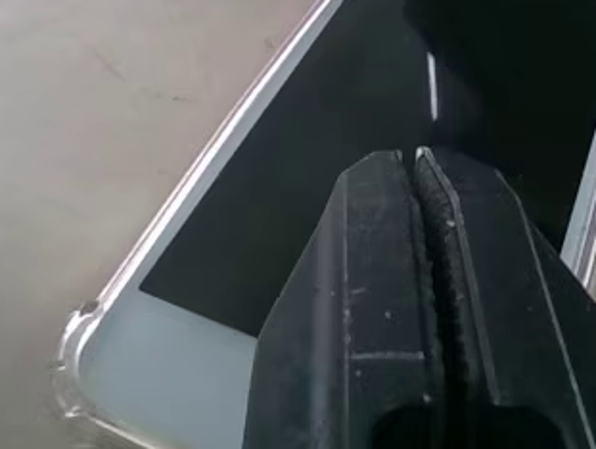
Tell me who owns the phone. The photo can't show who owns the phone.
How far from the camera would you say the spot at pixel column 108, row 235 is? 11.8 centimeters
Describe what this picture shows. A dark gripper with its jaws close together is positioned over a white smartphone in a clear case, which lies on a pale greyish surface.
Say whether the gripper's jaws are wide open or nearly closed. nearly closed
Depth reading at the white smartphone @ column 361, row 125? 12.3 centimeters
